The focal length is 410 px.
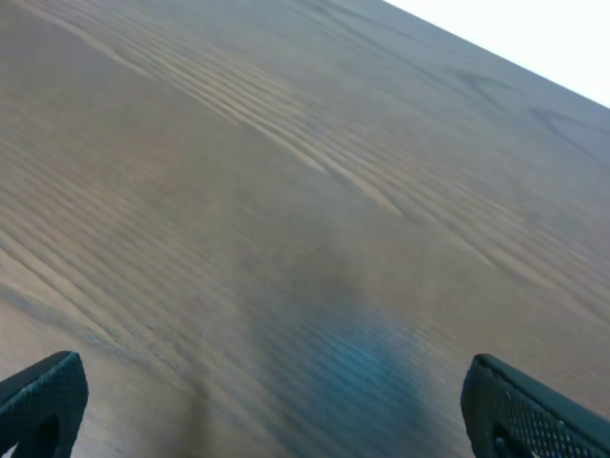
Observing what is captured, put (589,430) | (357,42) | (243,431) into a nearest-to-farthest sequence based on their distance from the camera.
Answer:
(589,430) < (243,431) < (357,42)

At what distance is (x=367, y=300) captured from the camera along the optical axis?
25.0 cm

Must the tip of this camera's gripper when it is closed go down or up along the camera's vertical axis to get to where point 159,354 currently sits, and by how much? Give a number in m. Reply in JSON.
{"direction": "down", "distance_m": 0.027}

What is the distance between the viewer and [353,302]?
0.246 m

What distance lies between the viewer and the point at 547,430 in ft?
0.232

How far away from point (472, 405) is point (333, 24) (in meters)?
0.451

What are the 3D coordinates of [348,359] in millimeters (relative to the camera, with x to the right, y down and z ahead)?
(23, 70, 223)

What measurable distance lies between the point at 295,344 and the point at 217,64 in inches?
10.01

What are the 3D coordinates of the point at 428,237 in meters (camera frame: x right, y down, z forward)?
(0.086, 0.006, 0.297)

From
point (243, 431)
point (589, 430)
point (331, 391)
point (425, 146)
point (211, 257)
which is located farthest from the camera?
point (425, 146)

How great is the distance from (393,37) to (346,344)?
389 mm

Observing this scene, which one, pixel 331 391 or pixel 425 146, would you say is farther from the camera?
pixel 425 146

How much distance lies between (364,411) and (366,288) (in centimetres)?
7.3

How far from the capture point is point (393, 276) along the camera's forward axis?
10.51 inches

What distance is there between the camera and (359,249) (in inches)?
10.71

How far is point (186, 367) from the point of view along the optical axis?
0.195 metres

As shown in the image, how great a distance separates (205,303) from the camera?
8.58 inches

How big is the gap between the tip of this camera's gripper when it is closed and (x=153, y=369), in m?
0.119

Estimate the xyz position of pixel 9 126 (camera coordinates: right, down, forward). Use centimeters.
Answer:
(-19.0, -6.6, 24.9)

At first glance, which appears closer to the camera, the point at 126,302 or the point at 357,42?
the point at 126,302

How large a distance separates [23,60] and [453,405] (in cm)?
36.8

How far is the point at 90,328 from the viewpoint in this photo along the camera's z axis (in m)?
0.192

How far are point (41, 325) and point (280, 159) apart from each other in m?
0.185

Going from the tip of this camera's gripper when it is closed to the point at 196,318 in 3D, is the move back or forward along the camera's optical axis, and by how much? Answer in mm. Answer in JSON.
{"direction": "forward", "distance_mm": 116}

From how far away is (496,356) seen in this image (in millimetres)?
253

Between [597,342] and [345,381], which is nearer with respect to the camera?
[345,381]

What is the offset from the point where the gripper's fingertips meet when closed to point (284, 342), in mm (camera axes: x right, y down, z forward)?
(-3, 26, 123)
